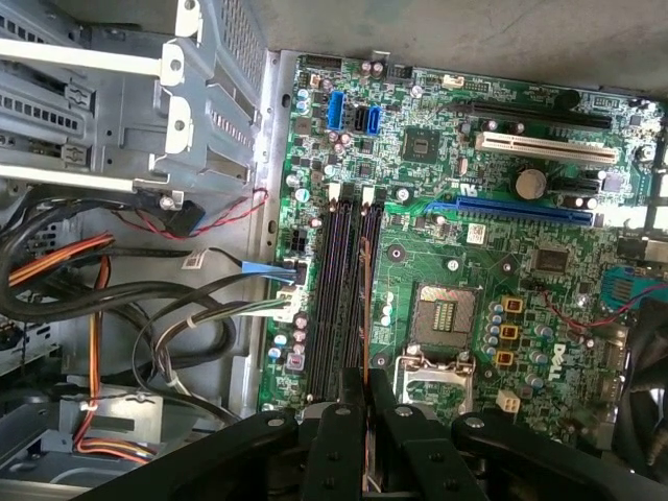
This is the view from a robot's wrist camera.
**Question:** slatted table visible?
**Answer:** No

**Question:** I'd like the distance from the camera to pixel column 365, row 429.
**Answer:** Approximately 11.2 centimetres

**Question:** Give a pixel on the processor socket, and its distance along the optical axis in centimetres. Write absent for anything that's not in the picture.
**Answer:** column 444, row 314, 28.1 centimetres

